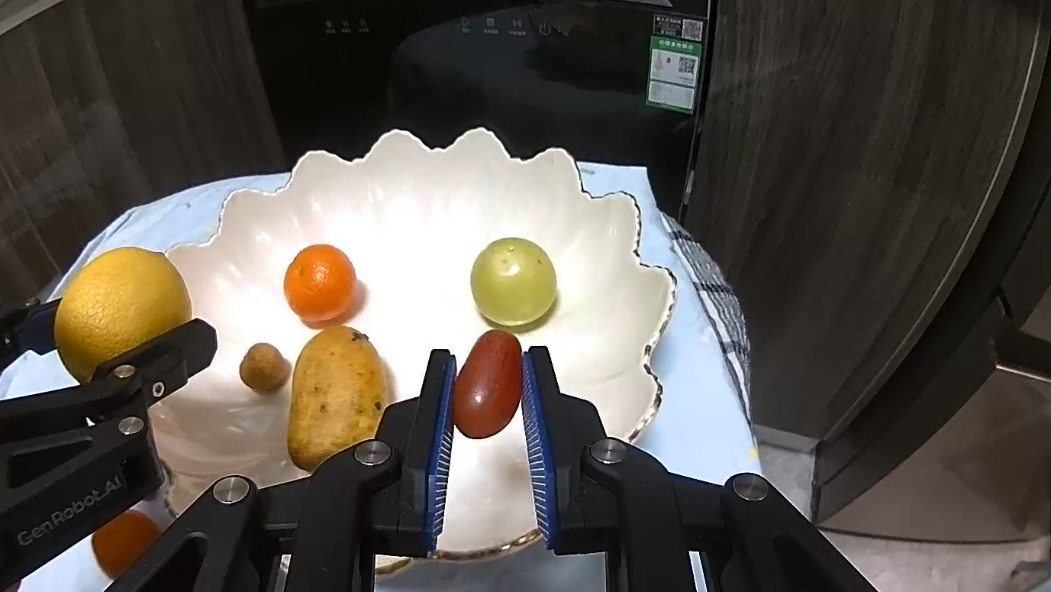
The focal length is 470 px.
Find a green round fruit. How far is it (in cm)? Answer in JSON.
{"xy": [513, 282], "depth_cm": 24.2}
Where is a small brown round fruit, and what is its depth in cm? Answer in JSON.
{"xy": [262, 367], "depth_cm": 23.1}
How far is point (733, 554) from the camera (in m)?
0.051
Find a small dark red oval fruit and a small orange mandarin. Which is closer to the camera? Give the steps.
Small dark red oval fruit: at (486, 385), depth ≈ 11.0 cm
Small orange mandarin: at (320, 283), depth ≈ 26.0 cm
Depths: 11.0 < 26.0
Closer: small dark red oval fruit
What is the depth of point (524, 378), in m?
0.111
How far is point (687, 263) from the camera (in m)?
0.297
